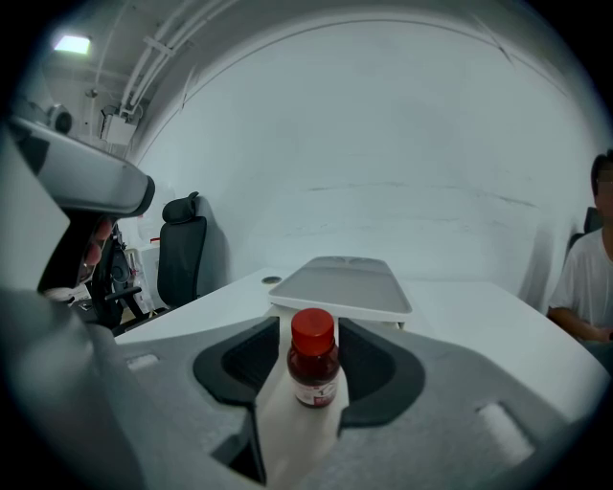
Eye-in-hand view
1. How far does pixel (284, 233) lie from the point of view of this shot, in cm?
57.1 centimetres
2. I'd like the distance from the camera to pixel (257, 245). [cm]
62.7 centimetres
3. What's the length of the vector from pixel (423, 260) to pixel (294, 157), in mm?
596 millimetres
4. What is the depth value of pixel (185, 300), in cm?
61.9 centimetres
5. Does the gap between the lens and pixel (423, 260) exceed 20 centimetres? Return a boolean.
true
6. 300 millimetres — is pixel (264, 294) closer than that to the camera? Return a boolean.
false
